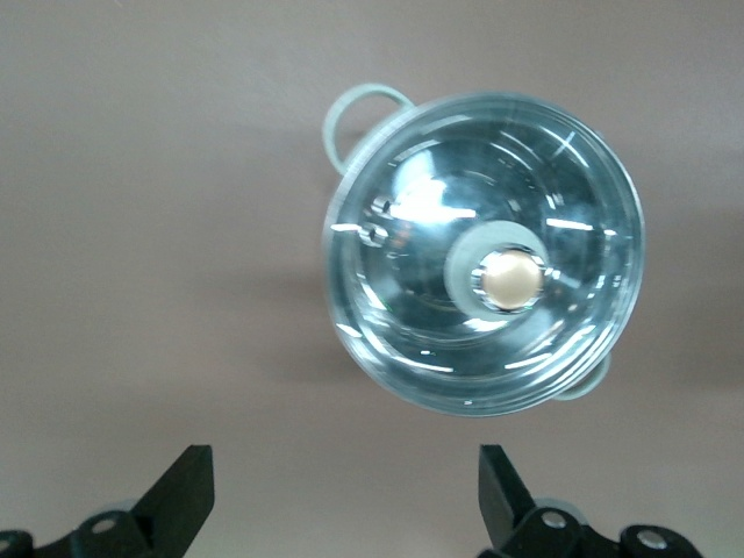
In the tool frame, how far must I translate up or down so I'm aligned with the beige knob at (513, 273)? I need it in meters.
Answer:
Up: 0.058 m
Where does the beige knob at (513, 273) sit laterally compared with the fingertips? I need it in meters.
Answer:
Right: 0.095 m
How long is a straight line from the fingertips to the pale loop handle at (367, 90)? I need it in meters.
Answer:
About 0.248 m
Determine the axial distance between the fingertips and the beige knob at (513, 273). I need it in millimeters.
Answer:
About 119 mm
